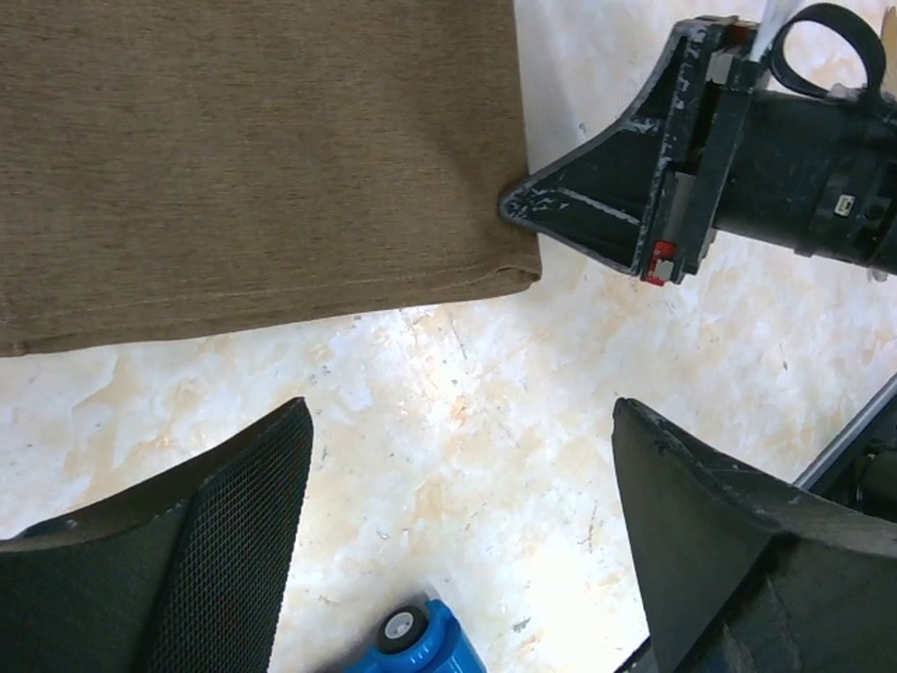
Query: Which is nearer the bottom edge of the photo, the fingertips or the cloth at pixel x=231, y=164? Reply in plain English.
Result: The fingertips are nearer the bottom of the photo than the cloth at pixel x=231, y=164.
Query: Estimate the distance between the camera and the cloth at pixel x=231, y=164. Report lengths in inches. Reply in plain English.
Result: The z-distance from the camera to the cloth is 10.0 inches.
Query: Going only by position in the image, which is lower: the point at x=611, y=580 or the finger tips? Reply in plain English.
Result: In the image, the point at x=611, y=580 appears lower than the finger tips.
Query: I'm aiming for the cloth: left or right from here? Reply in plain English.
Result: To grasp the cloth, the jaws have to slide left.
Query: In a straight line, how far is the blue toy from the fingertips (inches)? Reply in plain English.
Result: Distance from the claw tips to the blue toy is estimated at 7.1 inches.
